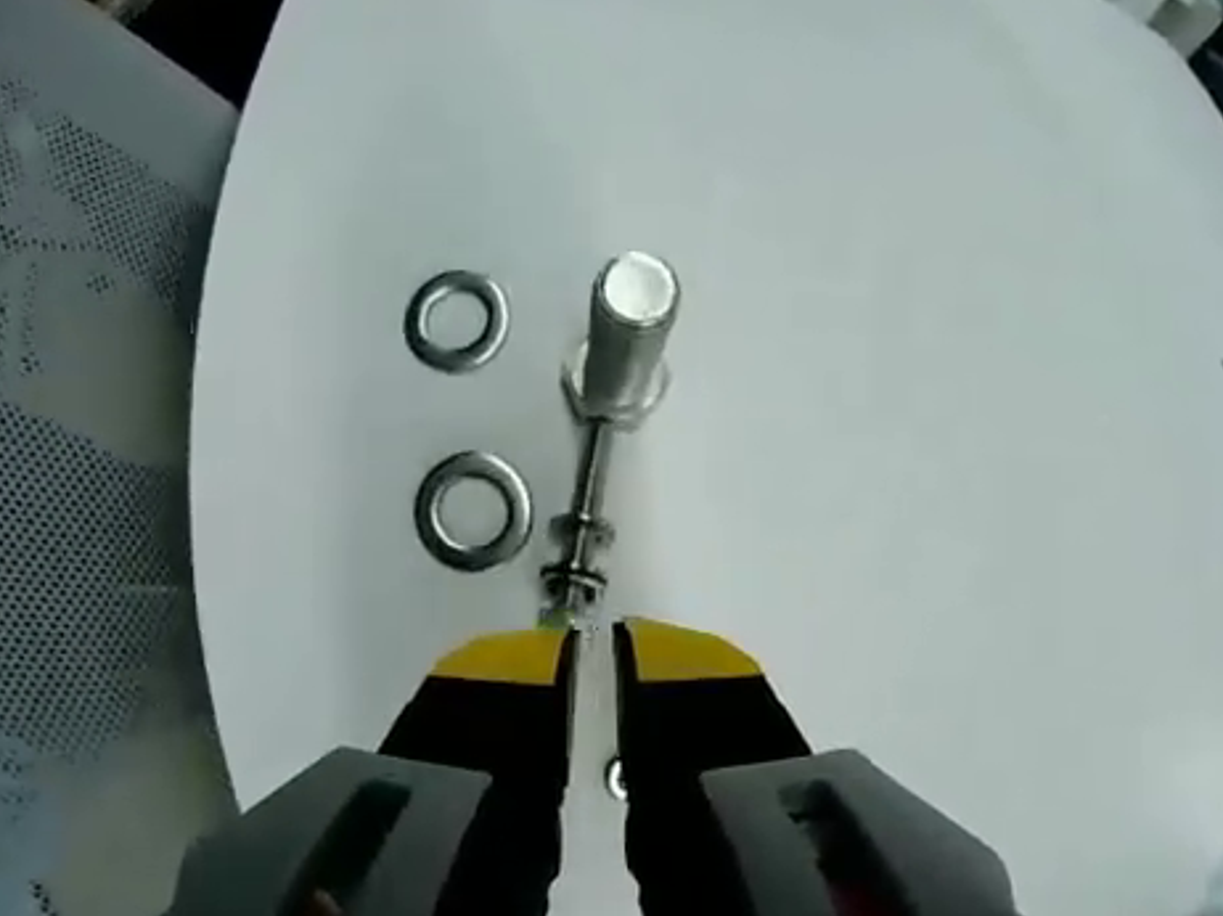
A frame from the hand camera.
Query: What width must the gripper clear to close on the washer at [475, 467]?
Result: 1.4 in
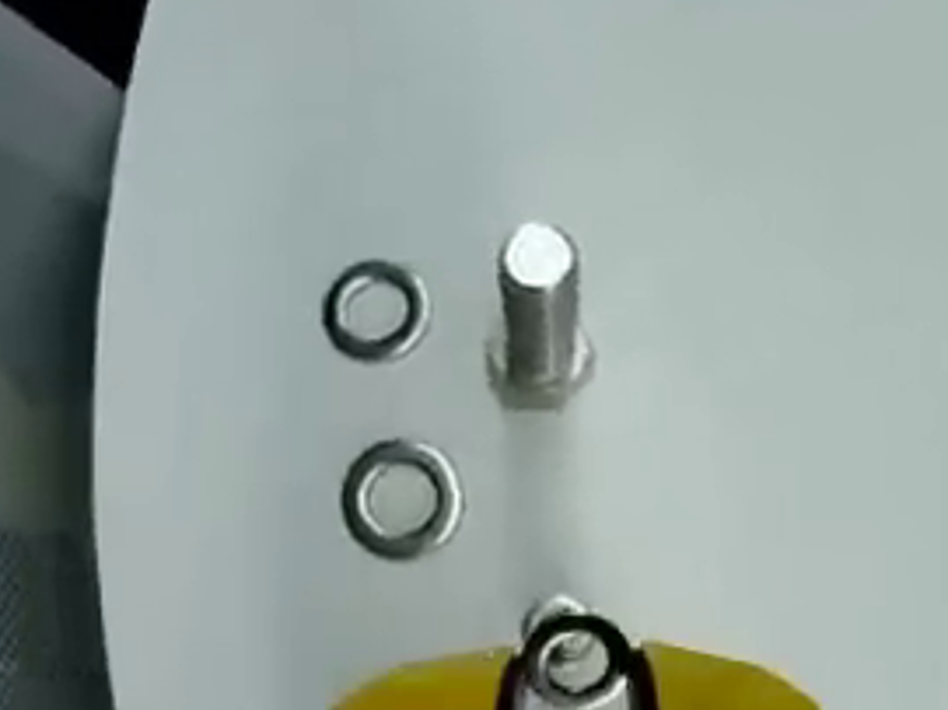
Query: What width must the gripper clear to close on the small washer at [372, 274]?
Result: 1.4 in
